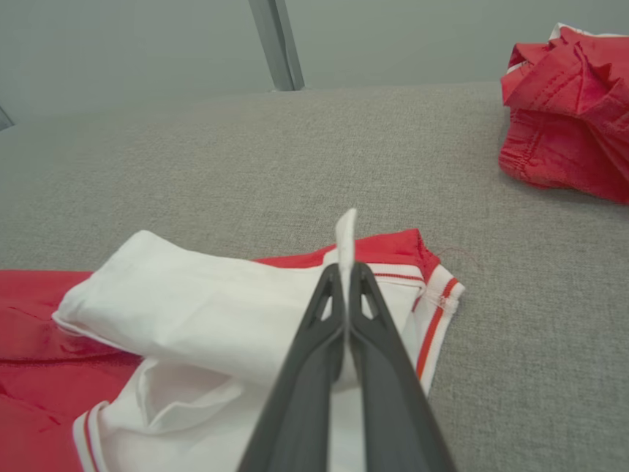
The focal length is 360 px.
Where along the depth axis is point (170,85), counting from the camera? Depth: 79.8cm.
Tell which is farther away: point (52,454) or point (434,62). That's point (434,62).
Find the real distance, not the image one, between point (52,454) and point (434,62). 66.0cm
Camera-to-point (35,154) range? It's 43.8cm away.
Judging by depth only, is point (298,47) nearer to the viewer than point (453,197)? no
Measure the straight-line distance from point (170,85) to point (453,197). Somewhere around 76.9cm.
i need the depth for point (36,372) The depth is 19.4cm.
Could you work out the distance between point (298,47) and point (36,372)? Just about 63.1cm.
